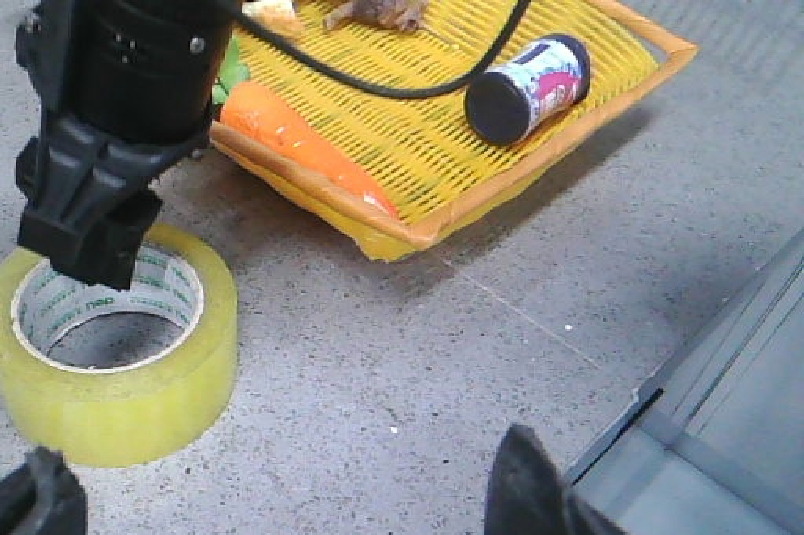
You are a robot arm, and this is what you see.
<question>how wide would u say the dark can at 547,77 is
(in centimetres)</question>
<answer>4.1 cm.</answer>
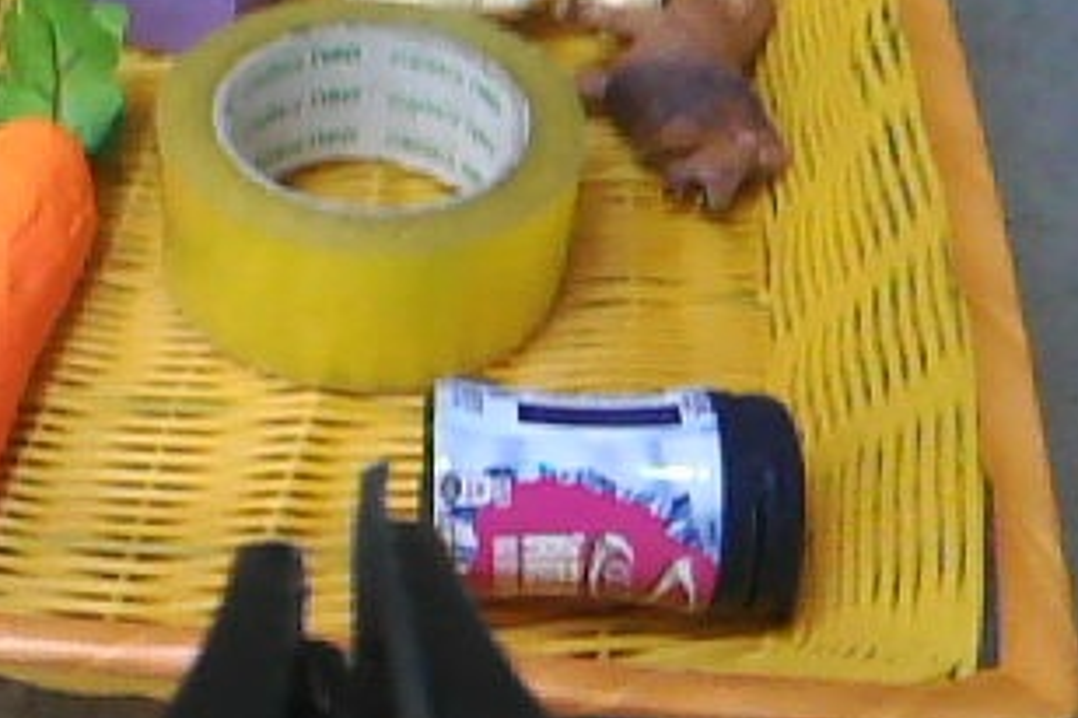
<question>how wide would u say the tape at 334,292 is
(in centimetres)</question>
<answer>10.1 cm.</answer>
